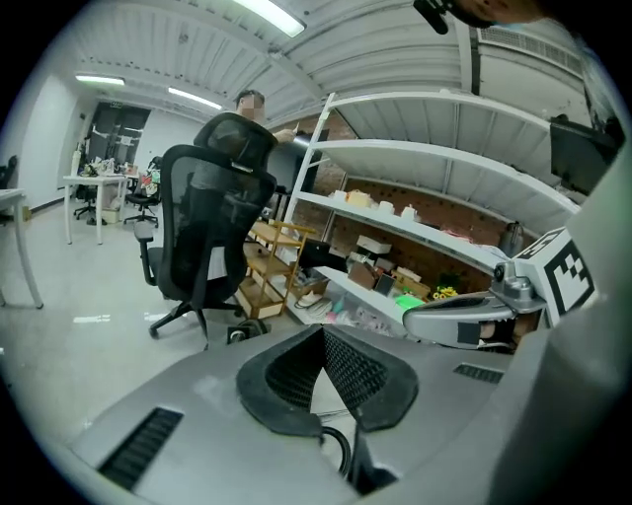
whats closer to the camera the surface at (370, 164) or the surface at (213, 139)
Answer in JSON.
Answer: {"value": "surface at (213, 139)"}
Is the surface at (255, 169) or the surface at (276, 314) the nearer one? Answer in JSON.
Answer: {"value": "surface at (255, 169)"}
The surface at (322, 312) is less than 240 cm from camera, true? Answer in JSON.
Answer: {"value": true}
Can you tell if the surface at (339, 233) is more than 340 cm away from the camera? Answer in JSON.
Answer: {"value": false}
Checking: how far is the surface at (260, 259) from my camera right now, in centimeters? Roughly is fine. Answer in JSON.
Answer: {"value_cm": 111}
